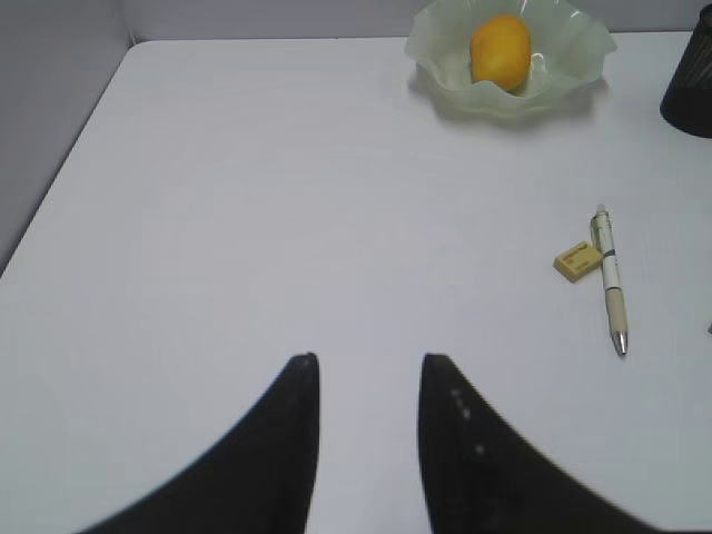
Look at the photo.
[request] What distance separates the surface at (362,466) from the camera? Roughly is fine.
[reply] ~34 cm
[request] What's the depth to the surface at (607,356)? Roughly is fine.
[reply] ~39 cm
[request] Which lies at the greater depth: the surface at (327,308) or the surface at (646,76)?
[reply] the surface at (646,76)
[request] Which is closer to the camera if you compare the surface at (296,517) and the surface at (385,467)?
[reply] the surface at (296,517)
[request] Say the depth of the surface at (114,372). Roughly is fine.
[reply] ~39 cm
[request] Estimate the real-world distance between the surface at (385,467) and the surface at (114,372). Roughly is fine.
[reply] ~20 cm
